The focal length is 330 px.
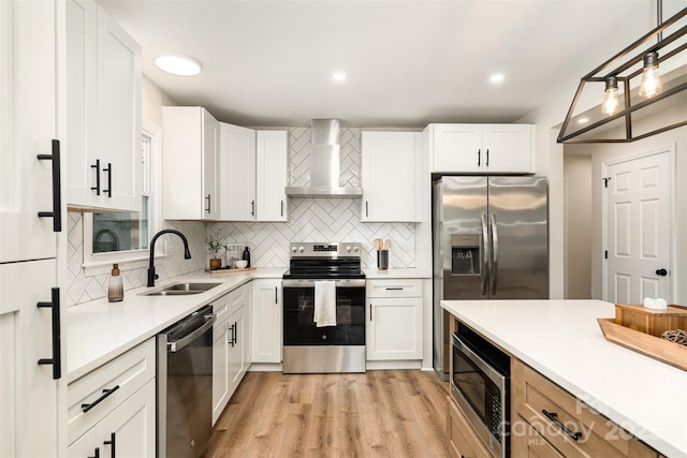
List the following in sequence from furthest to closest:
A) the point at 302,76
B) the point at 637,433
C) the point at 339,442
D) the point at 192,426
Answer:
1. the point at 302,76
2. the point at 339,442
3. the point at 192,426
4. the point at 637,433

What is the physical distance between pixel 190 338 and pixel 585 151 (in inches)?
214

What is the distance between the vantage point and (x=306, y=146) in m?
3.82

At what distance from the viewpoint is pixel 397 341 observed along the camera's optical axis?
10.7 ft

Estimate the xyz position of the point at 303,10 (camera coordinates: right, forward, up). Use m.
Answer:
(-0.21, 1.78, 1.16)

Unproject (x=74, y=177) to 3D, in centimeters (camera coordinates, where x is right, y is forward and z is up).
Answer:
(-106, 133, 20)

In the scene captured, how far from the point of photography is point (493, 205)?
304cm

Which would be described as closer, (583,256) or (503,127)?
(503,127)

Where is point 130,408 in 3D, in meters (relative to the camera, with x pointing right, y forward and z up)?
(-0.81, 1.27, -0.68)

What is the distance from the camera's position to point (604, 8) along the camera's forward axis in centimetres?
176

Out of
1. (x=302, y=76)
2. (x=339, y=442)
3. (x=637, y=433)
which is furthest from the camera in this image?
(x=302, y=76)

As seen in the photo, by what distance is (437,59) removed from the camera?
2305 mm

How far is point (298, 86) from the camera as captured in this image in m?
2.72

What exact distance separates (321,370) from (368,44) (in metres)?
2.75

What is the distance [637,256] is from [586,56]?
93.2 inches

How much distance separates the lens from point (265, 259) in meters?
3.81

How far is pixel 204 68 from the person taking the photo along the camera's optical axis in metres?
2.43

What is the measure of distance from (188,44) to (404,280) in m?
2.57

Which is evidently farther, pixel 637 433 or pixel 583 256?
pixel 583 256

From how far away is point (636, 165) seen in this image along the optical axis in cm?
352

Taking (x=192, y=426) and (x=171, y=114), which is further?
(x=171, y=114)

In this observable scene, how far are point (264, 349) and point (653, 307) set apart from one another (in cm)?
288

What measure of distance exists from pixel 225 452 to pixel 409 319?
1897mm
